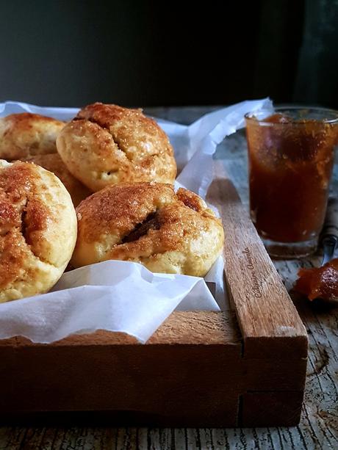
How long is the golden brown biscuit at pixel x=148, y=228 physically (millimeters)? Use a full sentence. From one end to the other, the golden brown biscuit at pixel x=148, y=228 is roughly 87 millimeters.
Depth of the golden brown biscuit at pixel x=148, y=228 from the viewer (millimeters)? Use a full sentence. The golden brown biscuit at pixel x=148, y=228 has a depth from the camera of 451 millimeters.
